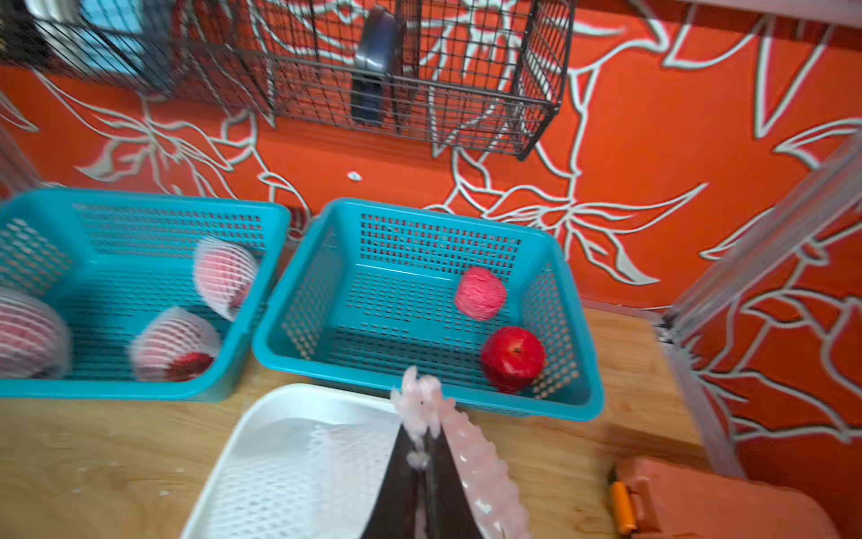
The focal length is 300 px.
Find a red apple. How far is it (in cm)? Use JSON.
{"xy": [513, 351], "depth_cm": 36.6}
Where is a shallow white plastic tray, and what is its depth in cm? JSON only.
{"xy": [249, 491], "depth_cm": 25.2}
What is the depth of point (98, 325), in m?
0.399
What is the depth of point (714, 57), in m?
0.315
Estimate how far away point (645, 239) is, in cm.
46.6
